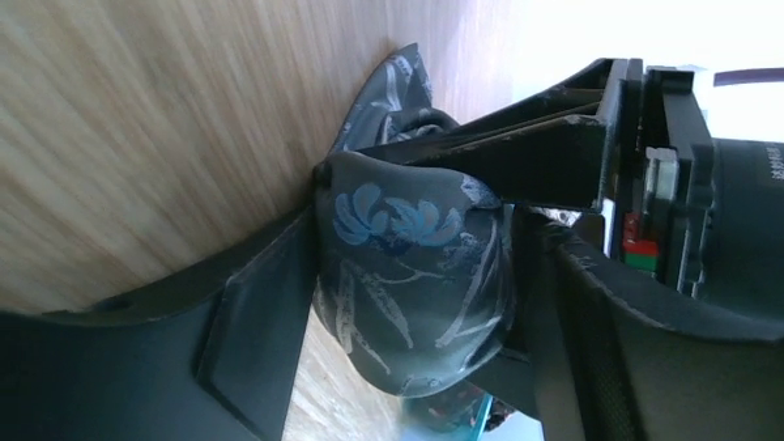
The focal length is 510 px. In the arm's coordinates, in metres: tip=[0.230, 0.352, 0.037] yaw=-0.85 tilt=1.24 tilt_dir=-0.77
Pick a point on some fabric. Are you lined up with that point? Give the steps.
Fabric: at (413, 295)
Going straight down, the gripper lands at: (323, 188)
Offset right in the image ≈ -0.030 m (as if seen from straight overhead; perspective puts the point's pixel right of the landing spot)
Offset up in the image ≈ 0.010 m (as if seen from straight overhead; perspective puts the point's pixel below the landing spot)
Image right, in the arm's axes = (cos(yaw), sin(yaw)) = (cos(-0.85), sin(-0.85)) = (0.660, -0.751)
Image up, in the arm's axes = (-sin(yaw), cos(yaw)) = (0.751, 0.660)
Move = offset right × image right + offset up × image up = -0.030 × (0.660, -0.751) + 0.010 × (0.751, 0.660) = (-0.012, 0.029) m
New position = tip + move = (0.230, 0.352) + (-0.012, 0.029) = (0.218, 0.381) m
Length of the move = √((-0.012)² + 0.029²) = 0.031 m
Lined up (within 0.02 m)? 0.031 ≥ 0.02, so no
